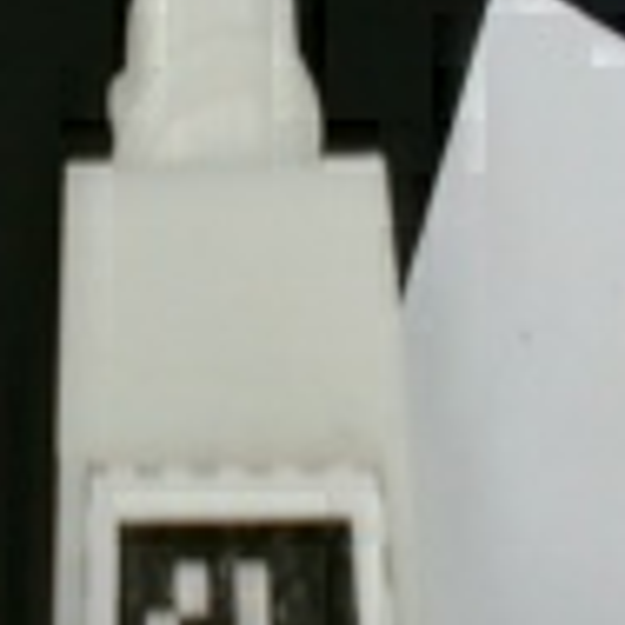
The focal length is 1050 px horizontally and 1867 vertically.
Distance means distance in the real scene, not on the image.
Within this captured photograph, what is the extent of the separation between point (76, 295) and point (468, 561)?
2.08 inches

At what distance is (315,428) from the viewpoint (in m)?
0.09

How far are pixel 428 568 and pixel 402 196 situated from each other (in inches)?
1.23

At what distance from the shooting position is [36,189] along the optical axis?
131 mm

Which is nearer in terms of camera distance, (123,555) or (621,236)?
(123,555)

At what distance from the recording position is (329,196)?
0.10m

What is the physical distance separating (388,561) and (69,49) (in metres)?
0.08

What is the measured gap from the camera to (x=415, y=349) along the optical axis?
0.13 m

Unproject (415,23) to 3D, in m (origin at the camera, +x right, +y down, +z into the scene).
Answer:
(0.014, -0.023, 0.151)

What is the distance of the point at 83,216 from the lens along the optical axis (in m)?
0.09

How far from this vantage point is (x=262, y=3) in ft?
0.35

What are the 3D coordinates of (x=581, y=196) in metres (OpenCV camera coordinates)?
(0.035, -0.008, 0.143)

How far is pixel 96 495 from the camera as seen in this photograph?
0.08 meters

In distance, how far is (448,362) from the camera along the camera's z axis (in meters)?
0.13

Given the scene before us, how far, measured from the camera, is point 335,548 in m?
0.08

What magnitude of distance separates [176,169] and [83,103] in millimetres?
47

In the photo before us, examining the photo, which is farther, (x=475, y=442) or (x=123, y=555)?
(x=475, y=442)

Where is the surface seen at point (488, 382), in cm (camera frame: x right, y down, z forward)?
(2.1, 0.5, 13.1)

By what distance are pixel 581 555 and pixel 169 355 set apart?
0.06 m

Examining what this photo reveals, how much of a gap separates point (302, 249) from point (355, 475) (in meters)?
0.01
